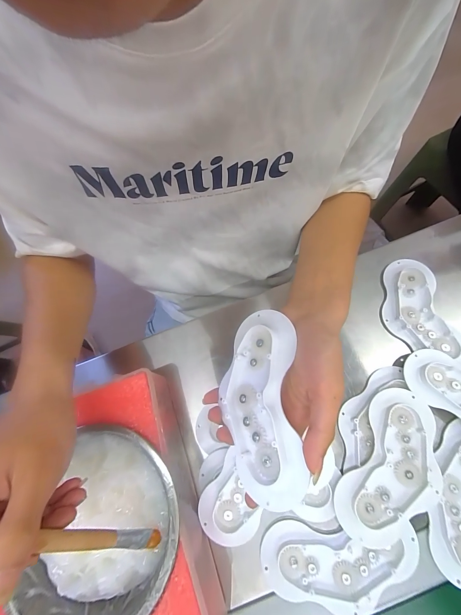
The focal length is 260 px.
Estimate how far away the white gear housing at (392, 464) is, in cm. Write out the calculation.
Edges: (424, 403), (366, 545)
True size ~ 15.6 cm
Apparent size = sqrt((424 - 366)**2 + (545 - 403)**2) = 153 px
Depth = focal length * true size / apparent size = 260 * 15.6 / 153 = 26.5 cm
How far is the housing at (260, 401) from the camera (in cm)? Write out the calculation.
Edges: (253, 313), (273, 511)
True size ~ 17.1 cm
Apparent size = sqrt((273 - 253)**2 + (511 - 313)**2) = 199 px
Depth = focal length * true size / apparent size = 260 * 17.1 / 199 = 22.3 cm
